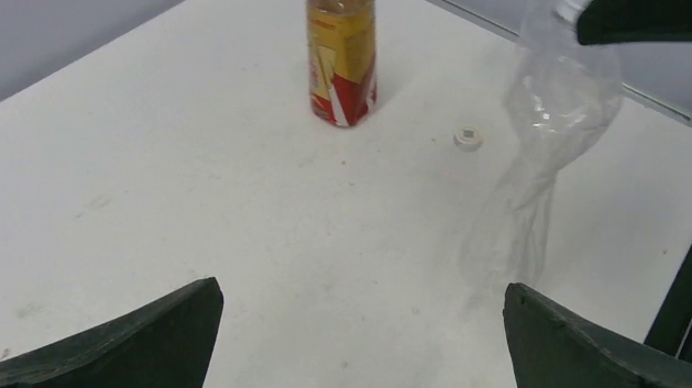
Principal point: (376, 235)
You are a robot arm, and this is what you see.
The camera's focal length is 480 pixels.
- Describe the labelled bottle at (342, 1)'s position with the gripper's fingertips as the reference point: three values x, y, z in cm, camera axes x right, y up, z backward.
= (-2.5, 22.6, -27.4)
